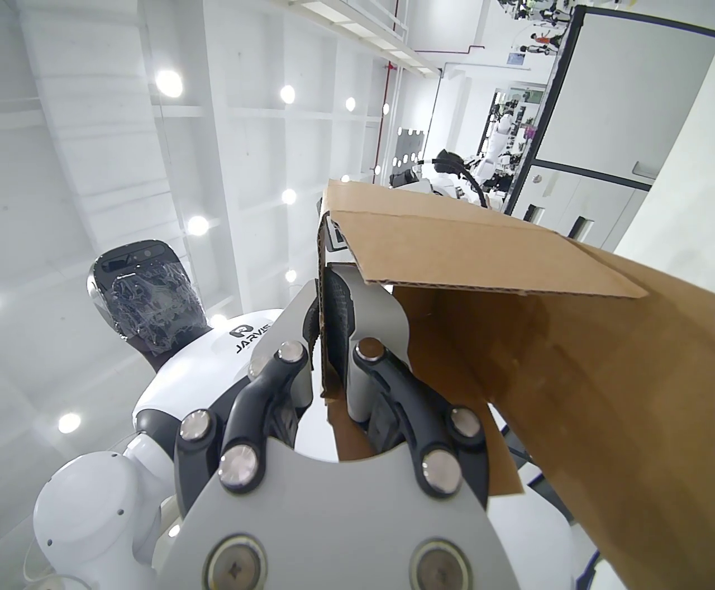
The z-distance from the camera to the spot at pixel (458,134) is 6150 mm.
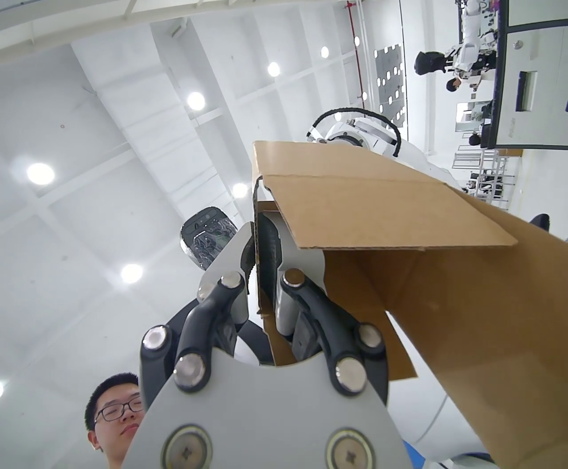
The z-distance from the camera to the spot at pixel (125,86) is 2766 mm.
